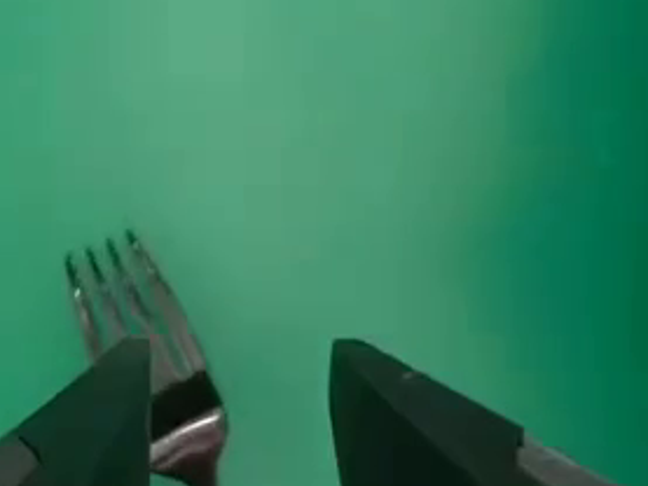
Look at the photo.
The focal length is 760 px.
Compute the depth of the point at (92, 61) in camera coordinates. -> Approximately 8.0 inches
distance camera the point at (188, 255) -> Approximately 8.1 inches
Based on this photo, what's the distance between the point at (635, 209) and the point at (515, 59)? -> Approximately 2.2 inches
